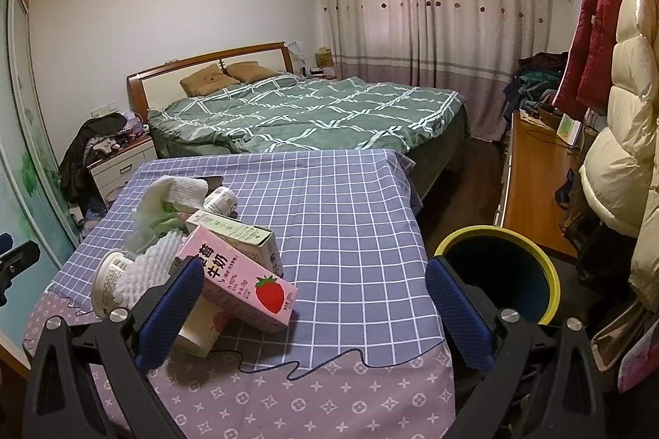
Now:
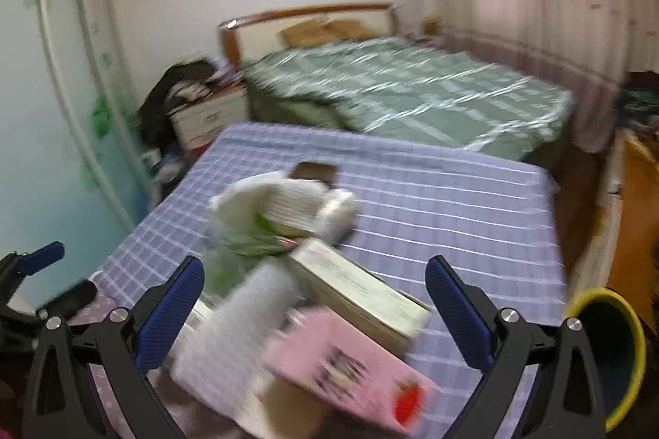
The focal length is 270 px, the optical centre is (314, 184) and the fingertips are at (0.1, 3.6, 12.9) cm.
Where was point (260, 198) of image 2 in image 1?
[164, 189]
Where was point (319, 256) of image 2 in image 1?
[201, 217]
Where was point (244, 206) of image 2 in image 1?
[154, 197]
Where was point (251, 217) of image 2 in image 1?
[159, 203]
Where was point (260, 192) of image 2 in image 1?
[163, 185]
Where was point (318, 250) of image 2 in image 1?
[201, 214]
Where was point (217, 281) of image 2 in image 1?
[139, 245]
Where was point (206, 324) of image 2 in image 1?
[133, 266]
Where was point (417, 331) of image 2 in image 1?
[266, 245]
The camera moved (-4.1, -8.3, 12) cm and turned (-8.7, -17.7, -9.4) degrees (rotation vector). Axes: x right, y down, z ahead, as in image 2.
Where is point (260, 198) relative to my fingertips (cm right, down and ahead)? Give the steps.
Match in image 1: (164, 189)
Lens distortion: noticeable, but triangulation still works here
Without the rotation = (164, 189) rotated by (8.7, 17.7, 9.4) degrees = (263, 133)
Disparity in y = 133 - 198 = -65 px
Pixels from centre = 133 - 184 = -51 px
Depth = (focal length * move down - pixels from centre * move ahead) / disparity = (270 * (-8.3) - (-51) * 12) / (-65) = (-2241 - (-612)) / (-65) = -1629 / (-65) = 25.1 cm
Right of the camera = (x - centre x) * depth / focal length = (260 - 314) * 25.1 / 270 = -5.0 cm
Down from the camera = (y - centre y) * depth / focal length = (198 - 184) * 25.1 / 270 = 1.3 cm
Offset = (right, down, depth) - fingertips = (-5.0, 1.3, 25.1) - (0.1, 3.6, 12.9) = (-5.1, -2.3, 12.2) cm
Between the fingers? no
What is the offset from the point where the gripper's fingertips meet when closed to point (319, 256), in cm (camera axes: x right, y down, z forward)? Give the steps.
Match in image 1: (201, 217)
Lens distortion: small
Without the rotation = (201, 217) rotated by (8.7, 17.7, 9.4) degrees = (290, 164)
Disparity in y = 164 - 256 = -92 px
Pixels from centre = 164 - 184 = -20 px
Depth = (focal length * move down - pixels from centre * move ahead) / disparity = (270 * (-8.3) - (-20) * 12) / (-92) = (-2241 - (-240)) / (-92) = -2001 / (-92) = 21.8 cm
Right of the camera = (x - centre x) * depth / focal length = (319 - 314) * 21.8 / 270 = 0.4 cm
Down from the camera = (y - centre y) * depth / focal length = (256 - 184) * 21.8 / 270 = 5.8 cm
Offset = (right, down, depth) - fingertips = (0.4, 5.8, 21.8) - (0.1, 3.6, 12.9) = (0.3, 2.2, 8.9) cm
Between the fingers? no
